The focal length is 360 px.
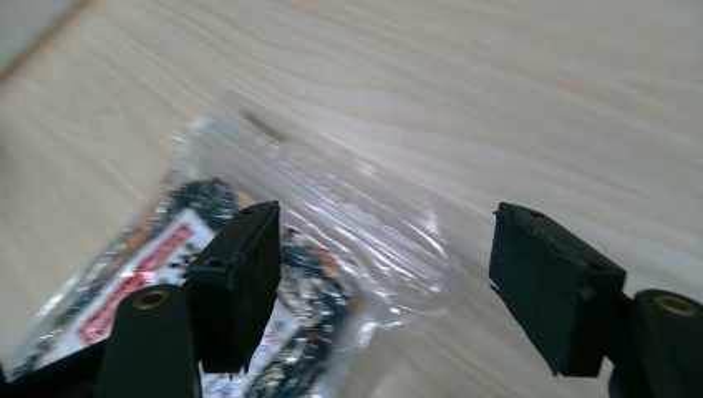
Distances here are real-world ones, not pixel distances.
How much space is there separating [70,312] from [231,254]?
8.26 inches

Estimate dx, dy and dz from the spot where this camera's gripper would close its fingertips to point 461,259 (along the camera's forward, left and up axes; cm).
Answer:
(5.1, -4.1, -2.1)

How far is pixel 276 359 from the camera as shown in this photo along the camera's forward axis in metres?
0.17

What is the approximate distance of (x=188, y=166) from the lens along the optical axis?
23.0 centimetres

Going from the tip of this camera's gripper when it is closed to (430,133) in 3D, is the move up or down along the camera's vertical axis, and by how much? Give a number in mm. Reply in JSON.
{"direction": "up", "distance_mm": 41}

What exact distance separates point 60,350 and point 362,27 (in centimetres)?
26.1

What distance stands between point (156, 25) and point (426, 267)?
0.955 ft

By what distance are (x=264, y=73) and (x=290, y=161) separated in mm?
73

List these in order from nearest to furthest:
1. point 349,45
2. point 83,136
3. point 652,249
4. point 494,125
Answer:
point 652,249 → point 494,125 → point 349,45 → point 83,136

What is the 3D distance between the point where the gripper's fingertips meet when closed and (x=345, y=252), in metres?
0.07

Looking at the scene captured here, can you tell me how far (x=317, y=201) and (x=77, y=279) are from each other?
162 mm

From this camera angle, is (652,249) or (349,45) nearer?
(652,249)

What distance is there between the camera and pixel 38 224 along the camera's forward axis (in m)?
0.25

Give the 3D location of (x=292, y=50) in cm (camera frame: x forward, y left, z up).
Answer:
(24.0, 3.9, 9.9)

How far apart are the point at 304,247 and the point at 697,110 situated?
7.50 inches

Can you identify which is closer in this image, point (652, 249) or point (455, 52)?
point (652, 249)

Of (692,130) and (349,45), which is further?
(349,45)

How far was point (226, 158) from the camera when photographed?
0.731ft

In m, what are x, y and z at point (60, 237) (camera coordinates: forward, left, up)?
(0.239, 0.194, -0.026)

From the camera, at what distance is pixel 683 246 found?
0.14 meters

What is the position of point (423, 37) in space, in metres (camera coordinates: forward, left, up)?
(0.214, -0.043, 0.096)

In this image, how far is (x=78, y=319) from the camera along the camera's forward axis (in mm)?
205

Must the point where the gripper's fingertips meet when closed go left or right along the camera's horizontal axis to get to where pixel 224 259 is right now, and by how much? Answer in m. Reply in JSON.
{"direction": "left", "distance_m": 0.034}

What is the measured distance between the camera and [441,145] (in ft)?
0.61

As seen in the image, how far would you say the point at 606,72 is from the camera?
6.93 inches

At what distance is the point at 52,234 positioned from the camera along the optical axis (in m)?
0.24

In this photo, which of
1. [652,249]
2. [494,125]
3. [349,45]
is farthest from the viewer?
[349,45]
